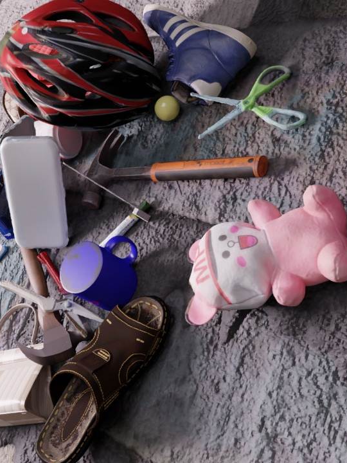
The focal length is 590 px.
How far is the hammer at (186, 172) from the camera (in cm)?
90.3
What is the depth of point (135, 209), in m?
0.845
